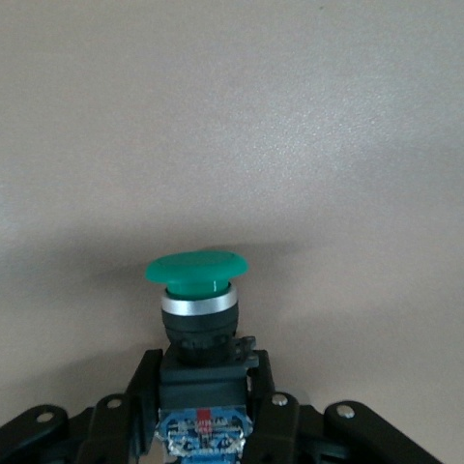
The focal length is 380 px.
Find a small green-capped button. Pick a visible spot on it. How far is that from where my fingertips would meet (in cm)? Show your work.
Where the fingertips would meet: at (205, 369), depth ≈ 16.4 cm
Small green-capped button: at (192, 275), depth ≈ 13.4 cm
Ahead = object depth - fingertip depth = 13.4 - 16.4 = -3.0 cm
Right of the fingertips ≈ -0.3 cm
Down from the fingertips ≈ -4.5 cm
Total distance = √(ahead² + right² + down²) = √((-3.0)² + (-0.3)² + (-4.5)²) = 5.4 cm
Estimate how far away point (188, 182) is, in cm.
16.4
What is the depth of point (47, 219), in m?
0.17
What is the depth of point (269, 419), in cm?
10.6
